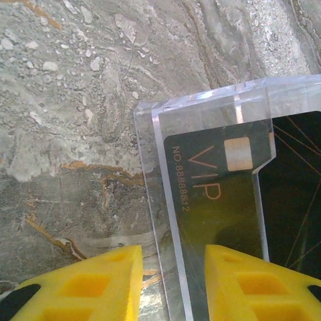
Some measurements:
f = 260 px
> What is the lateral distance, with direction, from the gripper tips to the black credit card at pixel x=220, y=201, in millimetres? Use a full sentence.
With respect to the gripper tips, the lateral displacement of the black credit card at pixel x=220, y=201 is 16 mm to the right.
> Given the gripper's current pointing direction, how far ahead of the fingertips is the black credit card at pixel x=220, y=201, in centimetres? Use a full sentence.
The forward distance from the fingertips along the gripper's pointing direction to the black credit card at pixel x=220, y=201 is 0.8 cm.
